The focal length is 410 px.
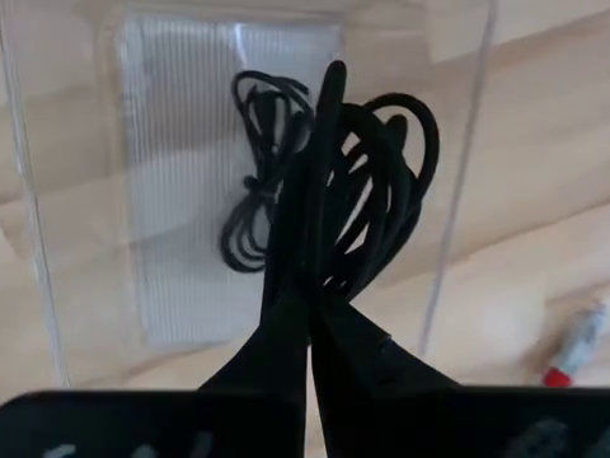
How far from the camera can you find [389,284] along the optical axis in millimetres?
302

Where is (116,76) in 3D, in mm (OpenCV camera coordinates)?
(-96, -77, 202)

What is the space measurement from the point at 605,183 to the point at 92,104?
0.35 m

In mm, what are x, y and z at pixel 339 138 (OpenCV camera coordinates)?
(11, -29, 133)

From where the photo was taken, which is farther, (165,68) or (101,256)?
(101,256)

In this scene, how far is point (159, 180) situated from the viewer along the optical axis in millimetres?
227

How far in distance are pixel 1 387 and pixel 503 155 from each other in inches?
14.26

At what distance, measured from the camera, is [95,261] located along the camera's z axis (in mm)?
233

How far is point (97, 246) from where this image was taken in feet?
0.76

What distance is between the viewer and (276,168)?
0.777 feet

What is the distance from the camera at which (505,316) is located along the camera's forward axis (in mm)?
348

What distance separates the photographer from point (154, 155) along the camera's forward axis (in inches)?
8.72

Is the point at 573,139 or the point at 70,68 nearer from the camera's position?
the point at 70,68

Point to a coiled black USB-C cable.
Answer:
[386,178]

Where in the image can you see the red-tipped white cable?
(572, 344)

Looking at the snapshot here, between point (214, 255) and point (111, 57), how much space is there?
122 millimetres

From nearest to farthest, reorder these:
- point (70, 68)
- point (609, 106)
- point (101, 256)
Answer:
point (70, 68) → point (101, 256) → point (609, 106)

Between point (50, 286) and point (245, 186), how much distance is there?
0.428 feet

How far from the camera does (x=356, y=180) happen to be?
0.13m
